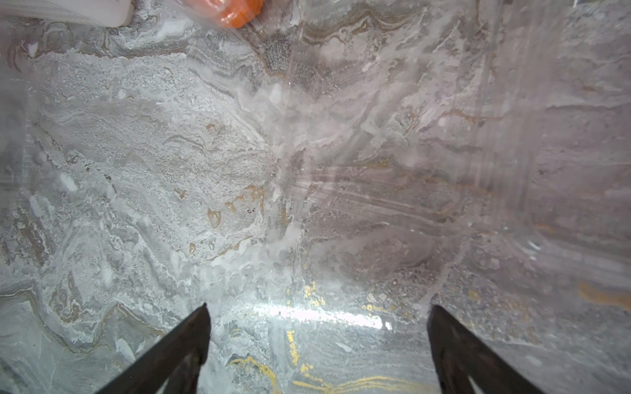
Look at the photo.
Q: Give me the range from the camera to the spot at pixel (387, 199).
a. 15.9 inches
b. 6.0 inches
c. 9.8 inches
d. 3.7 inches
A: b
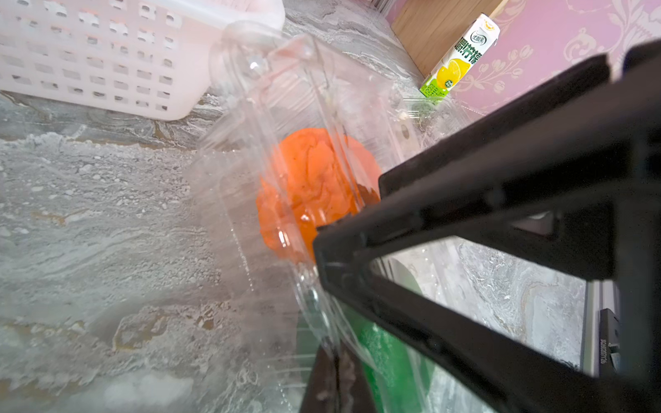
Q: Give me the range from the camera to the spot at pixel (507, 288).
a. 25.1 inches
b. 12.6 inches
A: b
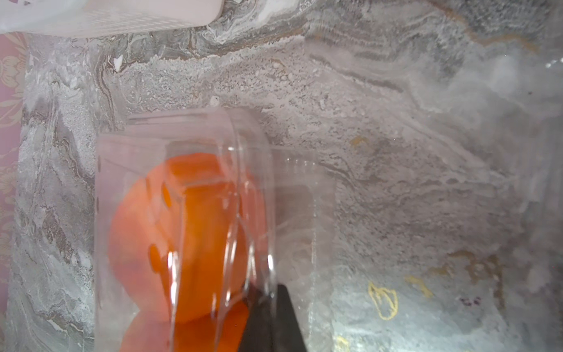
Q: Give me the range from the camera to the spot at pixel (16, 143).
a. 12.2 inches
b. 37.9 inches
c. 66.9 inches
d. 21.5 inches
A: d
